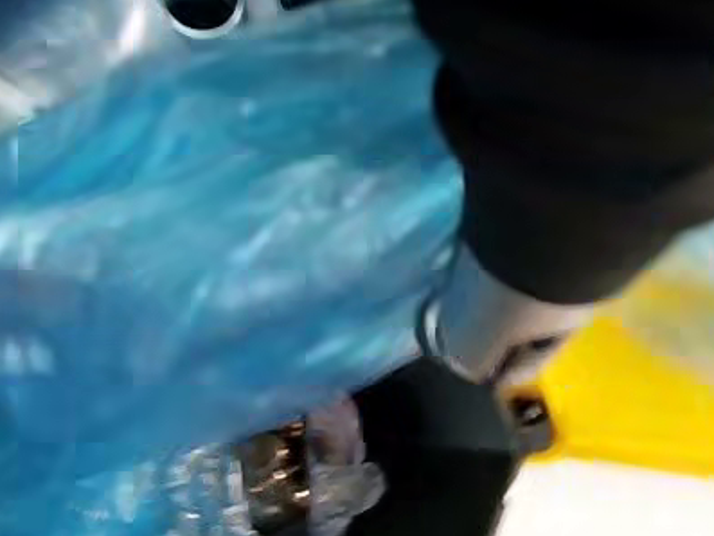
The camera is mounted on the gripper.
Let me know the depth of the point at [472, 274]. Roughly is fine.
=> 0.09 m
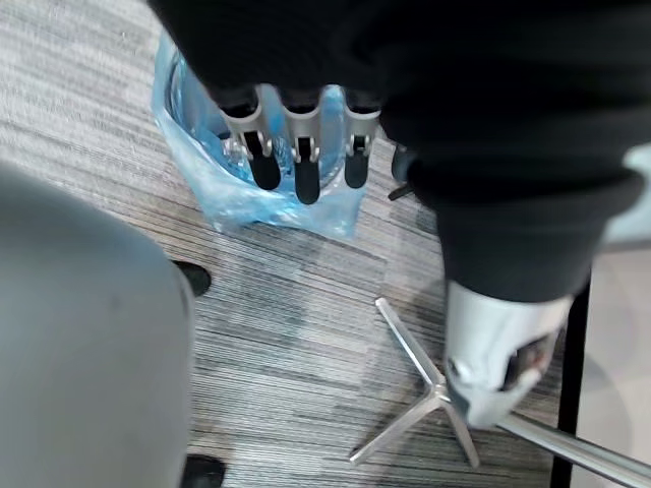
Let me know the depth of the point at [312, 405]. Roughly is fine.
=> 0.59 m
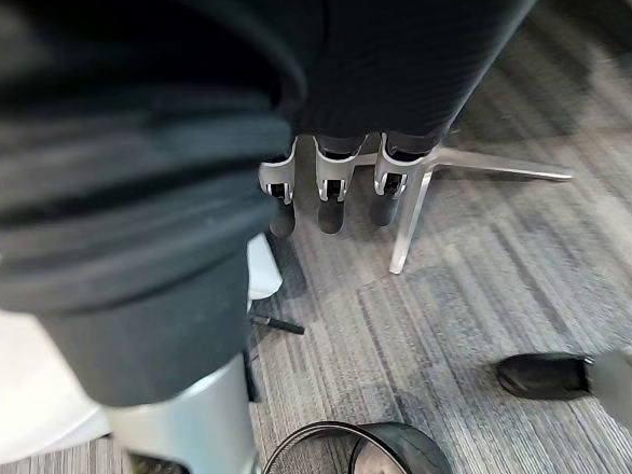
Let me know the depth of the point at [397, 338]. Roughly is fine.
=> 0.62 m
